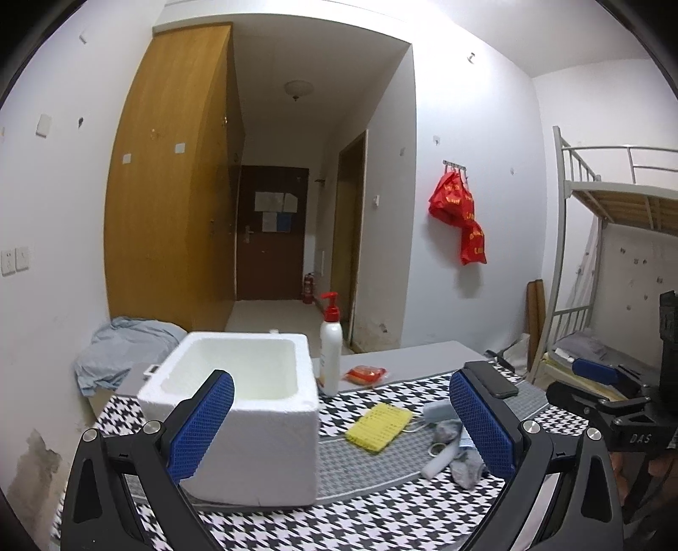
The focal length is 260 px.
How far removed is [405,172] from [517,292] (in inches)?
55.51

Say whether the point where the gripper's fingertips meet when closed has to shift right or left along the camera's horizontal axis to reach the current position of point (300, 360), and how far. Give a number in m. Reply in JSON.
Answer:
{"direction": "left", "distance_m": 0.046}

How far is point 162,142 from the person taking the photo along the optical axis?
101.0cm

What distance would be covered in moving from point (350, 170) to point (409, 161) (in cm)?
140.3

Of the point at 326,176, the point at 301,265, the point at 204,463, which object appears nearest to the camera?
the point at 204,463

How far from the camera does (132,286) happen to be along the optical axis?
1.151 metres

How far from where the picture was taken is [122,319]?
1134 mm

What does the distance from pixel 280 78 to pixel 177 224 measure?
179.5cm

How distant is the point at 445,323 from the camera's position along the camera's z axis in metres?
1.686

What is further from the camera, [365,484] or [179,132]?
[179,132]

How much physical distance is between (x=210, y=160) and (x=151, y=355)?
1.343m

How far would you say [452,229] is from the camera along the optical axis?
1537mm

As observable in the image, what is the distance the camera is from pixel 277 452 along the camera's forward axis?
8.05 inches

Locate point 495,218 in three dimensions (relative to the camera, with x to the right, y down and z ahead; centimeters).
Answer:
(114.3, -56.5, 163.5)

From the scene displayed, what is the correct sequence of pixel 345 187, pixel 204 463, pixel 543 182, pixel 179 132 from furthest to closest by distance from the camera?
pixel 345 187 > pixel 543 182 > pixel 179 132 > pixel 204 463

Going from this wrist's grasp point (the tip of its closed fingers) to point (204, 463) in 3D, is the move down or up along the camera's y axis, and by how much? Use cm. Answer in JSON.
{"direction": "down", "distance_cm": 13.3}

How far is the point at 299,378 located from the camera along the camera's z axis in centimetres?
25.0

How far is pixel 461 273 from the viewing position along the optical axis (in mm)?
1633

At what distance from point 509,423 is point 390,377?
519mm

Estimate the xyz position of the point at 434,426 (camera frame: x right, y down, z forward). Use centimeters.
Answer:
(16.4, 22.8, 39.3)

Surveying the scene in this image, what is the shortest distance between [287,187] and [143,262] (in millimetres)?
2886

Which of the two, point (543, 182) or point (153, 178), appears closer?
point (153, 178)

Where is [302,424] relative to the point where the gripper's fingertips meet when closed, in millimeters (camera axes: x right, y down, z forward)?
(-33, 75, 71)

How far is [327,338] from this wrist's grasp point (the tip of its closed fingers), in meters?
0.331

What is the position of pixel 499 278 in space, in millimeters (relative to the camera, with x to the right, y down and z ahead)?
(1240, -128, 1774)

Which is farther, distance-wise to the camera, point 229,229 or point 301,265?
point 301,265

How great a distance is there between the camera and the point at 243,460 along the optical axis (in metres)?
0.201
